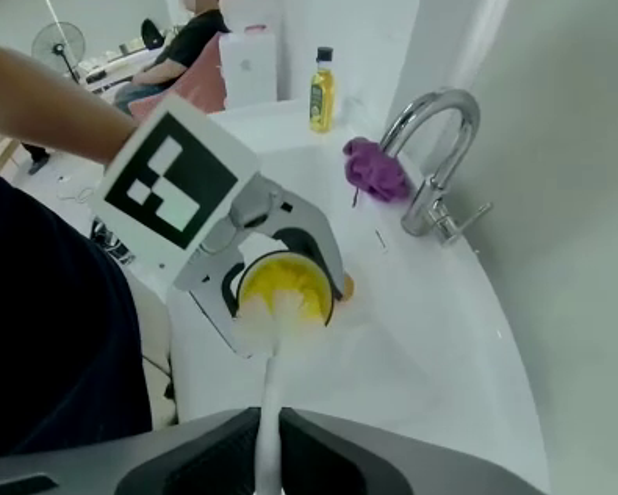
**Please determine whether the surface at (446, 122) is closer to the camera than the surface at (150, 216). (yes/no)**
no

**Distance from camera: which is greater, the surface at (113, 169) or the surface at (224, 237)?**
Looking at the surface at (113, 169) and the surface at (224, 237), the one further back is the surface at (224, 237).

**How far off is the surface at (396, 315) from whoever took this picture?**
The surface at (396, 315) has a depth from the camera of 15.9 inches.

**Give the 3D distance separating the surface at (150, 216) and the surface at (396, 315).**
The surface at (150, 216) and the surface at (396, 315) are 16.0 inches apart.

**quick q: the surface at (445, 221) under 30 inches from the cam? (yes/no)**
yes

**How far is the surface at (285, 116) from where the picture was taken?**
The z-distance from the camera to the surface at (285, 116) is 25.2 inches.

